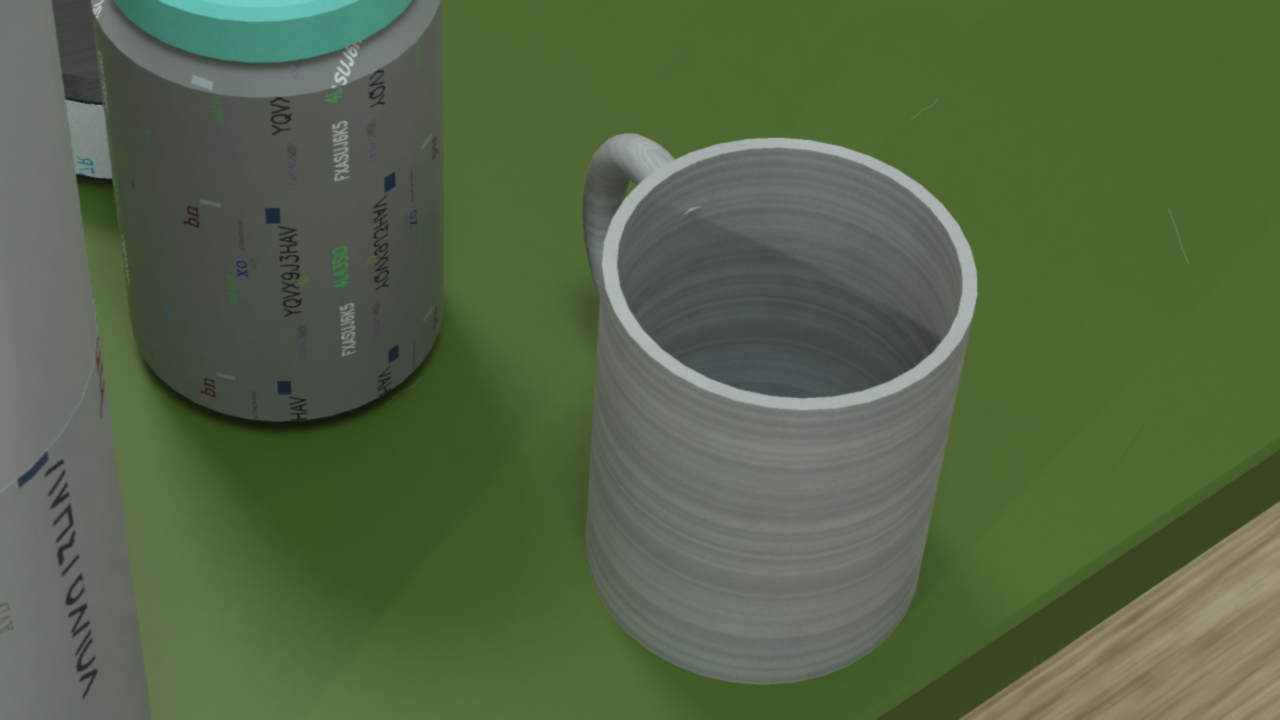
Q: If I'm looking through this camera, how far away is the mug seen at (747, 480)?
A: Roughly 0.557 metres
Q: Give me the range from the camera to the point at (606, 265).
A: Roughly 0.563 metres
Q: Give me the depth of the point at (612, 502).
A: Roughly 0.593 metres
